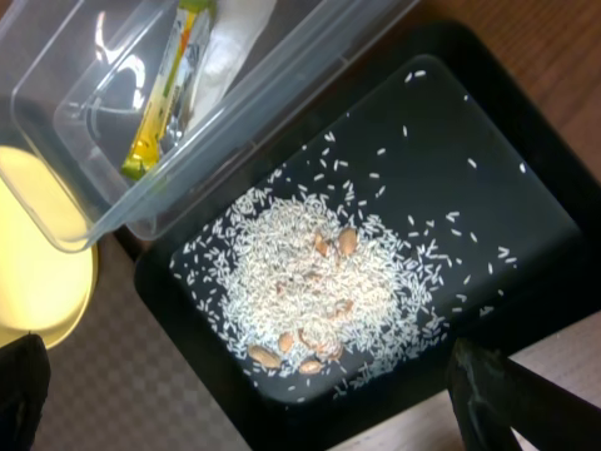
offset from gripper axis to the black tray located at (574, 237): right by 20.3 cm / down by 3.9 cm
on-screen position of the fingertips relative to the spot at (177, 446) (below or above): above
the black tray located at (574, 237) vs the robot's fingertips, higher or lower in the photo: higher
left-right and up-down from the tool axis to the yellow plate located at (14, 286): left by 21.8 cm / down by 14.1 cm
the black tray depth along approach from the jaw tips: 15.2 cm
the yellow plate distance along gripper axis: 24.9 cm
